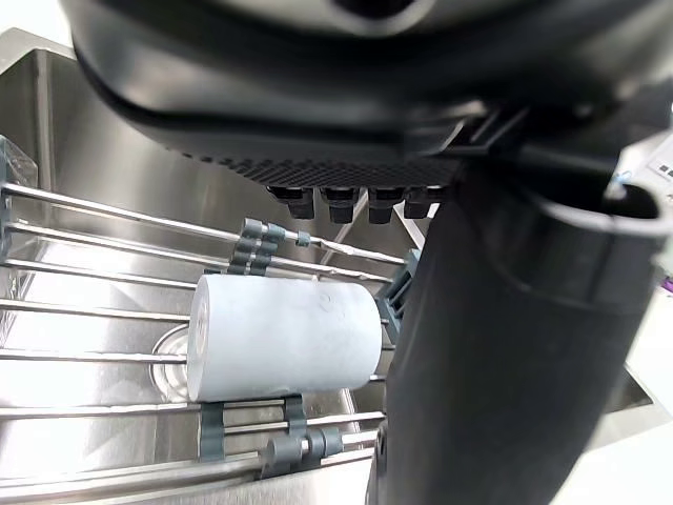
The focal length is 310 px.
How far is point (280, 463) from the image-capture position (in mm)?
154

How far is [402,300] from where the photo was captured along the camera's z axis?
345mm

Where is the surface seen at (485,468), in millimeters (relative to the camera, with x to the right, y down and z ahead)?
(24, 36, 57)

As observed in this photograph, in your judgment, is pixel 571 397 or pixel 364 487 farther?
pixel 364 487

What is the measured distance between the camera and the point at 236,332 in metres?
0.165

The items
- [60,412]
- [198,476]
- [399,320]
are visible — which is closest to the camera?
[198,476]

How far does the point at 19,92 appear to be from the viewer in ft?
0.847

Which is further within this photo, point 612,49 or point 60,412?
point 60,412

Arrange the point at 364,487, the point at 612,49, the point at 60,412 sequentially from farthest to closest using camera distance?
the point at 60,412 > the point at 364,487 > the point at 612,49

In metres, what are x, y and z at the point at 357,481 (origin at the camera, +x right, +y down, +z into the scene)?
(0.003, 0.111, 0.164)

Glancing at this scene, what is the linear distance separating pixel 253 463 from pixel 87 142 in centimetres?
33.7

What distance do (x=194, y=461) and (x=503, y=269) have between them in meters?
0.164

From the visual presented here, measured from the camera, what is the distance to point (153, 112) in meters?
0.049

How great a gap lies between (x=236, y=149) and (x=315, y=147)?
1.5 centimetres

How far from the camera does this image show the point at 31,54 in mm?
259

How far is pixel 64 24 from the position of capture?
35.2 cm

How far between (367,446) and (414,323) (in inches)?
5.95

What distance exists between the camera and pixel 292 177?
7.6cm

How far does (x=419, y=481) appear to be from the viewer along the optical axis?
0.068 meters

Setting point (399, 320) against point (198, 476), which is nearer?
point (198, 476)

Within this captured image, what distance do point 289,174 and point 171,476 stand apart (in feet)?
0.468

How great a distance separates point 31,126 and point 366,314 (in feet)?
1.114

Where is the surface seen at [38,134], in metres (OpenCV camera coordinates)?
(-0.284, -0.122, 0.280)
